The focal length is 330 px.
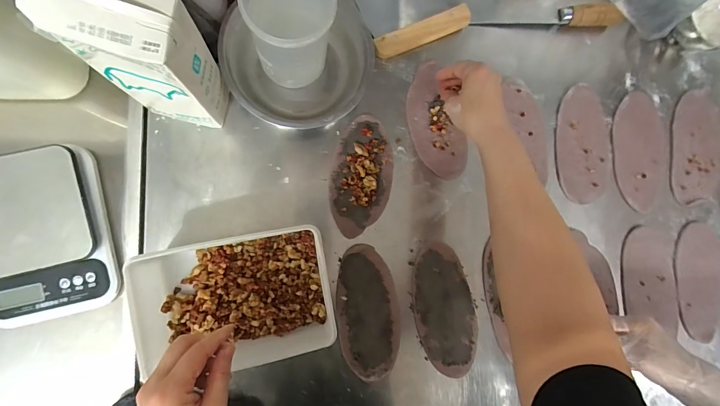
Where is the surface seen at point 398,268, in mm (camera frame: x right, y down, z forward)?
(55, 95, 483)

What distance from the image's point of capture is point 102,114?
16.41 inches

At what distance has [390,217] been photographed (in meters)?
0.483

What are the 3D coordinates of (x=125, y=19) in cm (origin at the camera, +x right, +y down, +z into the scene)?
(-17.9, -14.0, 24.7)

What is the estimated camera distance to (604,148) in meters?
0.529

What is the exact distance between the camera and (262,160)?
1.487ft

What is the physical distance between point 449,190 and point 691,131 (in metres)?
0.424

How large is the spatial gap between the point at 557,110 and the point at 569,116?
0.020 metres

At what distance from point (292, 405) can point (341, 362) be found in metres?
0.090

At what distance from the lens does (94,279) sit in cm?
39.7

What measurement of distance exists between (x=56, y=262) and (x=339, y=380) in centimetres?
38.5

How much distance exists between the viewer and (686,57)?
0.568 m

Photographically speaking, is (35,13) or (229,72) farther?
(229,72)

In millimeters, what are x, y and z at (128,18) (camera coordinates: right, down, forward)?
(-177, -141, 247)

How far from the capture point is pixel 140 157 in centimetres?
42.6

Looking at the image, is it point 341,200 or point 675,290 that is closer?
point 341,200

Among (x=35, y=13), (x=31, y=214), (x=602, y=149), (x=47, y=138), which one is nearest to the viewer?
(x=35, y=13)

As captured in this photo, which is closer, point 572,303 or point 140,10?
point 140,10

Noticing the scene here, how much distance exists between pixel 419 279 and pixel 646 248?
0.379 meters

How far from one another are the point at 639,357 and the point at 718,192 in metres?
0.367

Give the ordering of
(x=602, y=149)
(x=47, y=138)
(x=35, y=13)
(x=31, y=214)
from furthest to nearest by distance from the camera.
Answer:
1. (x=602, y=149)
2. (x=47, y=138)
3. (x=31, y=214)
4. (x=35, y=13)

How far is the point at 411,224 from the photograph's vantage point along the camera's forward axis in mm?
491

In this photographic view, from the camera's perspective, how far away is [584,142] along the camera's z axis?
1.715 ft
